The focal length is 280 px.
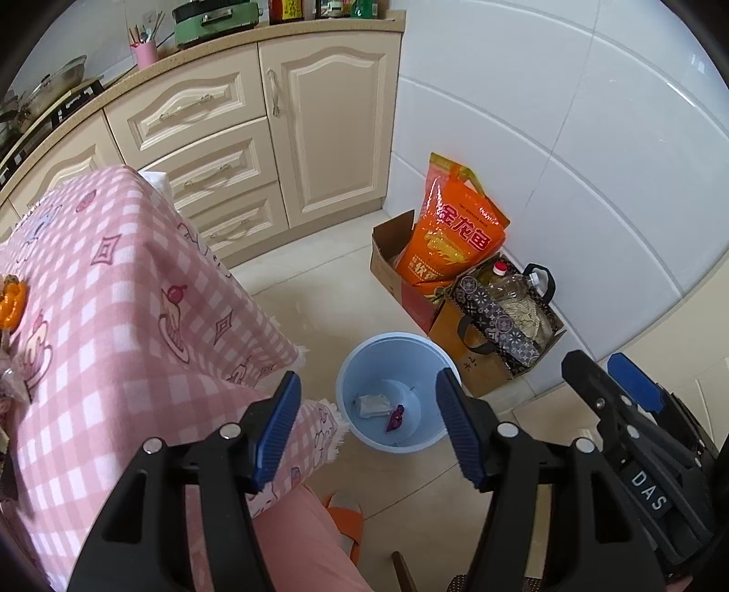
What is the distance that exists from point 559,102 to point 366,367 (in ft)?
2.353

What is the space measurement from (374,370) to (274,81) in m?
0.793

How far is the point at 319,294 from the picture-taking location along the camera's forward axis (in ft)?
3.095

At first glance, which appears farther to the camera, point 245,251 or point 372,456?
point 245,251

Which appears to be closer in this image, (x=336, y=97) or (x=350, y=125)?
(x=336, y=97)

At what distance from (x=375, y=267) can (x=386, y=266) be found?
0.413ft

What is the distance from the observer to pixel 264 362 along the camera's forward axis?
1.098 ft

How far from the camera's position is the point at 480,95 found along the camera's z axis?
1.581 ft

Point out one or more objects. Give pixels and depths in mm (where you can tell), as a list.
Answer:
- orange scrap [12,305]
- white wrapper [372,404]: 719 mm
- small purple wrapper [395,417]: 699 mm

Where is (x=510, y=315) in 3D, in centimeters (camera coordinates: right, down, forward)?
(34.3, 2.6, 61.1)

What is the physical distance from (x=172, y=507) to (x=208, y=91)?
0.773 metres

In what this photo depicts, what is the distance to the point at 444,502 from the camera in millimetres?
614

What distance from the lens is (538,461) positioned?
0.192 ft

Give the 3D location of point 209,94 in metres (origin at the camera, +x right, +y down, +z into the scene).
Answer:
(-0.384, -0.511, 0.458)

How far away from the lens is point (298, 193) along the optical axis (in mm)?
877

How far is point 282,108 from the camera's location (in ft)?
1.962

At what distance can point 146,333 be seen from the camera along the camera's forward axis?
0.307ft

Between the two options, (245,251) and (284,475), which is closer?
(284,475)
